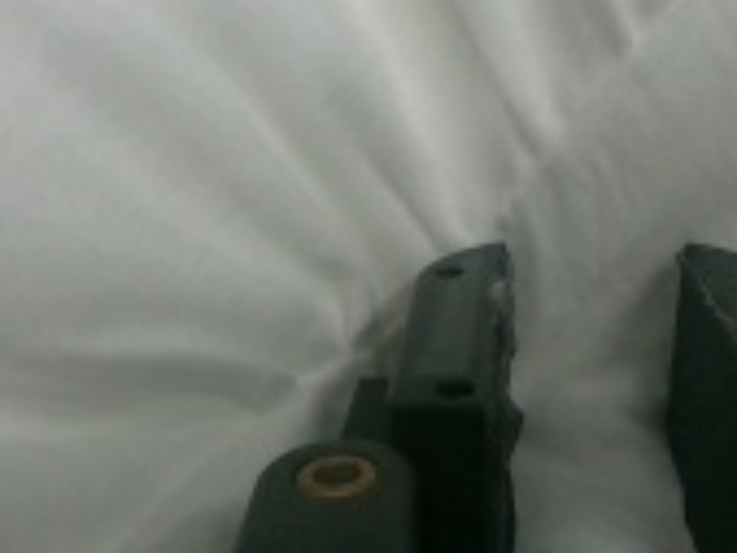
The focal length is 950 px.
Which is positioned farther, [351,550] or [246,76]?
[246,76]

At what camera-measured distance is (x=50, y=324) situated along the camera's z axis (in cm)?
11.8

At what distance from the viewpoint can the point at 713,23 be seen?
12.2cm

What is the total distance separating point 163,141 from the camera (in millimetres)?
127

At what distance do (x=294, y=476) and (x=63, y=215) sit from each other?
0.06 m

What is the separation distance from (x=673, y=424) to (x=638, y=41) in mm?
53

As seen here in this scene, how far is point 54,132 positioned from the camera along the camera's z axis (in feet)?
0.42

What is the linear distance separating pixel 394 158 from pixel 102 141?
0.04 m

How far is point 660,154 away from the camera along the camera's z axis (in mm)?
115

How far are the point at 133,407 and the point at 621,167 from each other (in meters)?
0.07

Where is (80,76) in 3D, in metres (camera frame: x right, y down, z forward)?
(-0.037, -0.026, 0.131)

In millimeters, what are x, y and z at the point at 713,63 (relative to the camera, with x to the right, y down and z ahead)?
(45, -28, 119)

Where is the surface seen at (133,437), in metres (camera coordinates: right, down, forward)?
(-0.028, 0.019, 0.118)

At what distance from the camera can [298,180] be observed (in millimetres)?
125

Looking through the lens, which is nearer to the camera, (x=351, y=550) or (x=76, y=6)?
(x=351, y=550)

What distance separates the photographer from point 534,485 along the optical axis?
112 millimetres

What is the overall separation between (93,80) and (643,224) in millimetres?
74

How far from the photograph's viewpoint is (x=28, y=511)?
11.3 cm

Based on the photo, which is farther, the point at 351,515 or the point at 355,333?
the point at 355,333

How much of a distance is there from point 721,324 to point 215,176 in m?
0.07

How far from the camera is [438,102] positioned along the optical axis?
0.13m
